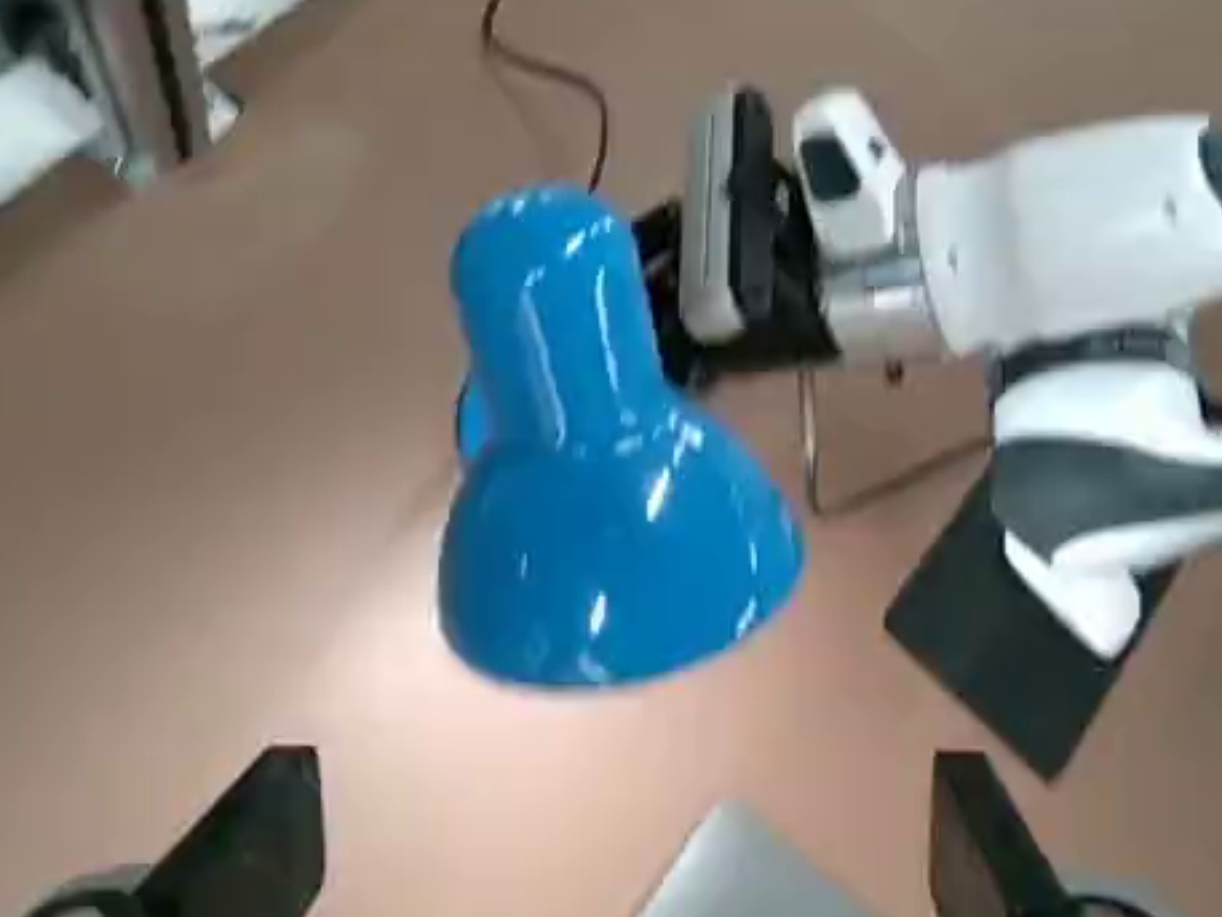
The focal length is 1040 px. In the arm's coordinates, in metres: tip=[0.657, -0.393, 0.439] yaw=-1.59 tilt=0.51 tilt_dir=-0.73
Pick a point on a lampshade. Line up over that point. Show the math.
Lampshade: at (602, 493)
Where the gripper would land: (411, 712)
Gap right in the picture ≈ 0.019 m
Gap up in the picture ≈ 0.061 m
Picture right, in the arm's axes = (cos(yaw), sin(yaw)) = (cos(-1.59), sin(-1.59)) = (-0.019, -1.000)
Picture up, in the arm's axes = (-sin(yaw), cos(yaw)) = (1.000, -0.019)
Move = gap right * picture right + gap up * picture up = 0.019 * (-0.019, -1.000) + 0.061 * (1.000, -0.019) = (0.061, -0.020) m
New position = tip + move = (0.657, -0.393) + (0.061, -0.020) = (0.718, -0.413) m
Distance to move = sqrt(0.061^2 + (-0.020)^2) = 0.064 m
Lined up before moving (within 0.02 m)? 0.064 >= 0.02, so no
